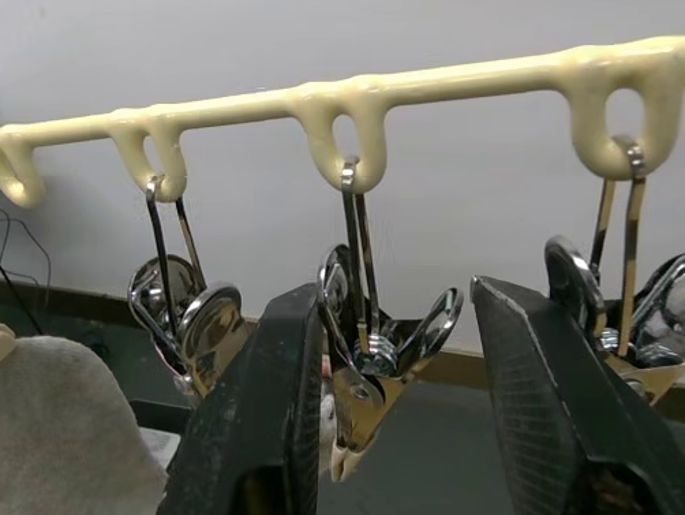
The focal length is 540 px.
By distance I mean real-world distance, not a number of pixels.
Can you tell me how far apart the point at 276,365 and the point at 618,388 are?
0.04m

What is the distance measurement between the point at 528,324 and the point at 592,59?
44 millimetres

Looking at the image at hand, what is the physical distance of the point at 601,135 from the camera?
92mm

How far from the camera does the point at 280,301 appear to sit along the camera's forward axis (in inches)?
3.63

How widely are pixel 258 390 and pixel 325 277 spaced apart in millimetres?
44

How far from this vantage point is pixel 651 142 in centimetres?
8.9

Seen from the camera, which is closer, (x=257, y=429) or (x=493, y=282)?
(x=257, y=429)

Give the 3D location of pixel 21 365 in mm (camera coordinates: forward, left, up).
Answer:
(206, 124, -41)

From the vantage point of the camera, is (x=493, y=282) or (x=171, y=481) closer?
(x=171, y=481)

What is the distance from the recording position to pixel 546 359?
0.07m

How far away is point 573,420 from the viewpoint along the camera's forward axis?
6.3 cm

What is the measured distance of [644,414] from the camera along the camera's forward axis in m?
0.06

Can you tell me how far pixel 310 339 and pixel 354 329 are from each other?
0.04m

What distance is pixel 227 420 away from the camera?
0.07m

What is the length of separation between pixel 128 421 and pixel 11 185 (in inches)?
5.63

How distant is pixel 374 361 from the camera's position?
0.391ft

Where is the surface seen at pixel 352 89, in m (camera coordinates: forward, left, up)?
(0.099, -0.002, 0.032)

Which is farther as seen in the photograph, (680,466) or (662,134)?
(662,134)

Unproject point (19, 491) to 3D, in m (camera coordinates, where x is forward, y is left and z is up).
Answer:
(0.211, 0.126, -0.091)

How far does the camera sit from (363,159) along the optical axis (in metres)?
0.11
